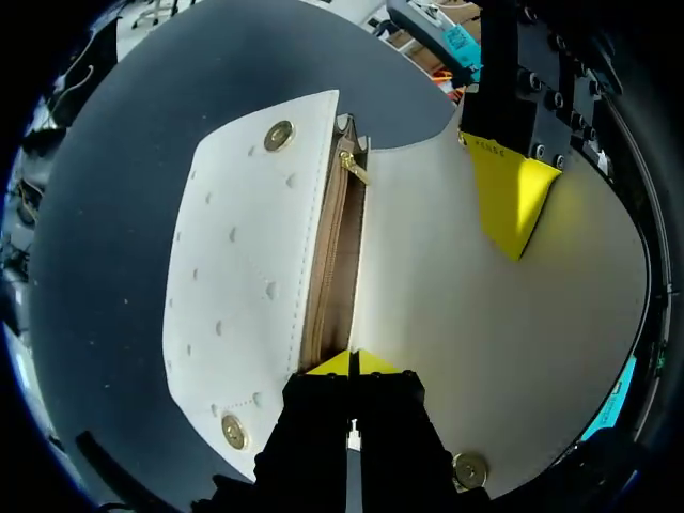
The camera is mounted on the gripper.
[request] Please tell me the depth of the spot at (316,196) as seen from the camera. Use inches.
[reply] Roughly 3.5 in.
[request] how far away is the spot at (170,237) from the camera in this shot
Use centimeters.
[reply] I'd estimate 13.9 cm.
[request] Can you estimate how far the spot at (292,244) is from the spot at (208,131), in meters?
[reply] They're about 0.178 m apart.
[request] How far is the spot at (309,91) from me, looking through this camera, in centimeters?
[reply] Close to 22.1 cm.
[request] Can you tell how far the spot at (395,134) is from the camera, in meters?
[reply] I'd say 0.305 m.
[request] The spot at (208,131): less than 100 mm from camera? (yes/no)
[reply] No.
